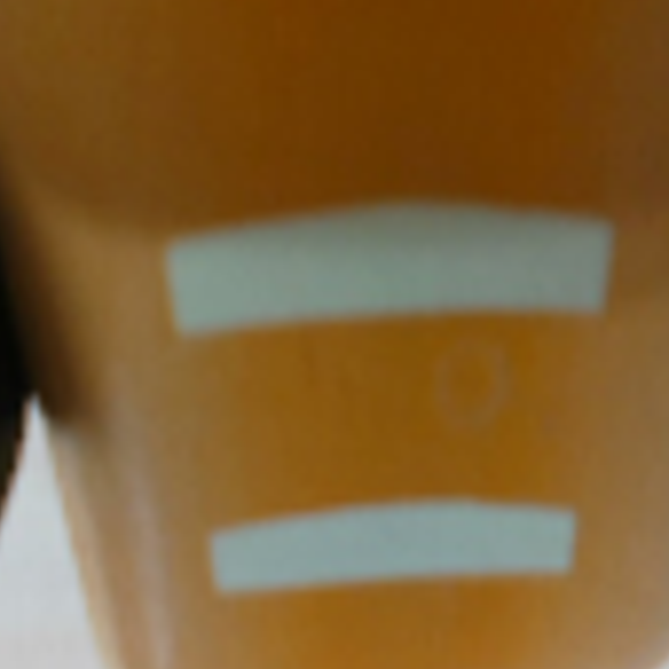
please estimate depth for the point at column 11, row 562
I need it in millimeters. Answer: 246 mm
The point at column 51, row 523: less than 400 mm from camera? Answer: Yes
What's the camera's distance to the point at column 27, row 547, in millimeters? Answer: 243 mm
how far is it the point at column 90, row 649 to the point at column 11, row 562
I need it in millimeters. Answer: 32 mm
